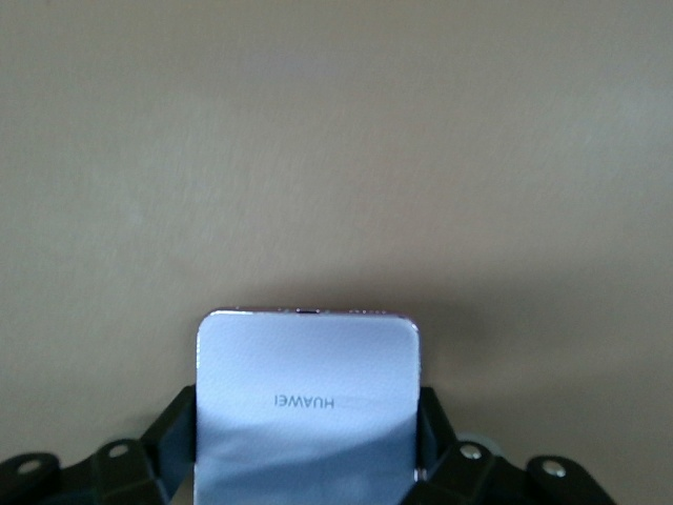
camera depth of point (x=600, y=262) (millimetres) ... 156
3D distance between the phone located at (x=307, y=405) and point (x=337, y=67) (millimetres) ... 123
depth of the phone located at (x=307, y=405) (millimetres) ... 130
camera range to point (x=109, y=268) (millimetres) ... 150
